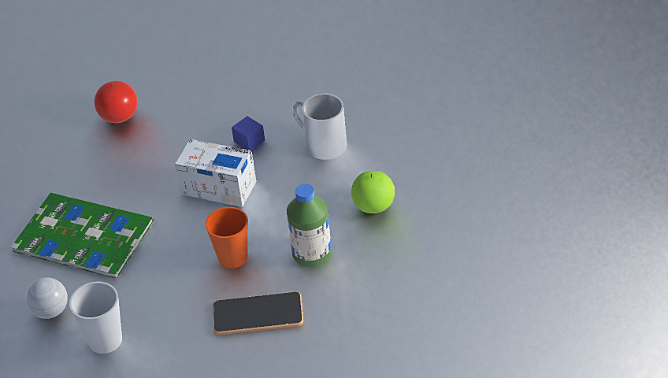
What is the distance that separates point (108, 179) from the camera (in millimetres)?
2513

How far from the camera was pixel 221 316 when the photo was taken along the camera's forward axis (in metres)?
2.256

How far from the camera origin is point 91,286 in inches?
86.83

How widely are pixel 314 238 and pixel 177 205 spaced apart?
0.990 feet

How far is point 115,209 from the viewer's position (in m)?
2.443

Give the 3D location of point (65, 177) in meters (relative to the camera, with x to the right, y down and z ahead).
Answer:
(-0.484, -0.021, 2.525)

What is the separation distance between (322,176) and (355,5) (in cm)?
49.4

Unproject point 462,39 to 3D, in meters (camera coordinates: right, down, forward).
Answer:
(0.251, -0.290, 2.724)

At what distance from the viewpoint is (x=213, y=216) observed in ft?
7.599

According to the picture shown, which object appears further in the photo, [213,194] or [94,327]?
[213,194]

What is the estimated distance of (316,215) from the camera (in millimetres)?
2260

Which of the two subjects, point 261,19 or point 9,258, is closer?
point 9,258

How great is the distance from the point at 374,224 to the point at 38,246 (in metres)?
0.576

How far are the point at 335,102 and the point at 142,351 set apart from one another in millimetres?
581

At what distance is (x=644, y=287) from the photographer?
2.247m

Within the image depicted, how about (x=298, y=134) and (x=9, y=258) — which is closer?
(x=9, y=258)

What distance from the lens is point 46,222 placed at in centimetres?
243.3
